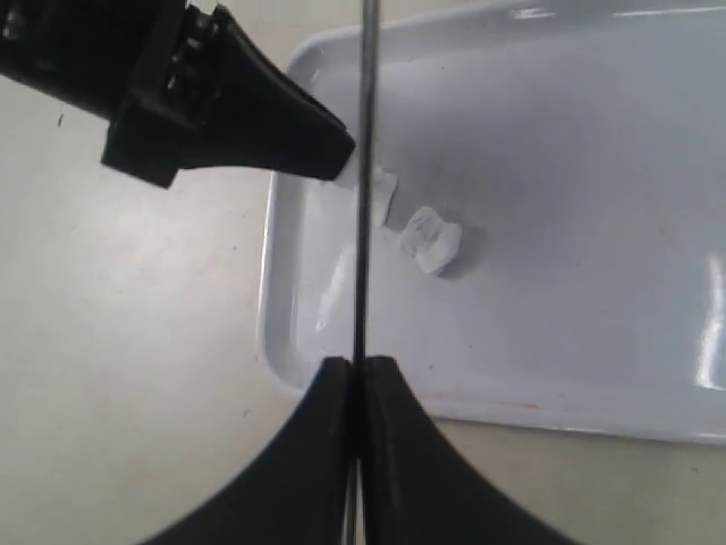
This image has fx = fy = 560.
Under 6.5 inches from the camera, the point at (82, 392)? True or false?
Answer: false
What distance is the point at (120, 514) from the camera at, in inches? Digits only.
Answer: 12.2
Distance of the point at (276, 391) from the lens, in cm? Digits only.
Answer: 28.8
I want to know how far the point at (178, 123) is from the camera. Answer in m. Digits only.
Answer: 0.182
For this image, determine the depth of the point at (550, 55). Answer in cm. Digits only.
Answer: 26.5
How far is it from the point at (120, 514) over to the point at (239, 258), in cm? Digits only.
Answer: 15.5
